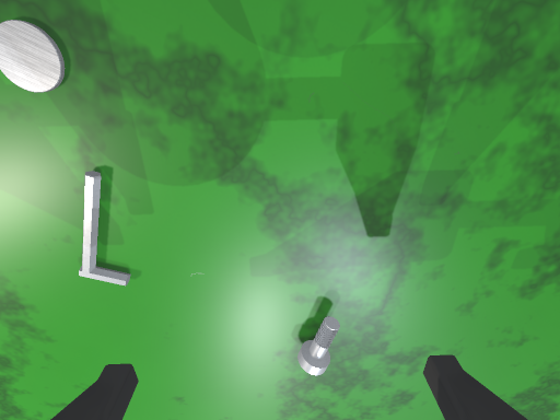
Where along the depth axis is the hex key at <92, 235>, counting from the camera? Reply in plain English.
It's roughly 4.4 inches from the lens.
Is the camera closer to the spot at <82, 317> than to the coin at <30, 57>? True or false?
False.
Along the viewing direction, how far away is the bolt at <316, 351>? Reply in plain English.
I'd estimate 5.4 inches.
Give the depth of the spot at <68, 223> relative to the camera. Reply in plain English.
About 4.5 inches from the camera.
Length of the straight line joining the hex key at <92, 235> and the bolt at <316, 351>? Reply in plain English.
They're about 4.3 inches apart.
Please tell me the depth of the spot at <112, 62> as seen from the camera. Reply in plain English.
The spot at <112, 62> sits about 3.5 inches away.
Find which of the spot at <338, 268> and the spot at <219, 357> lies farther from the camera. Reply in plain English.
The spot at <219, 357> lies farther out.
What's the z-distance of the spot at <162, 20> from the camera? Reply in plain English.
That's 3.3 inches.
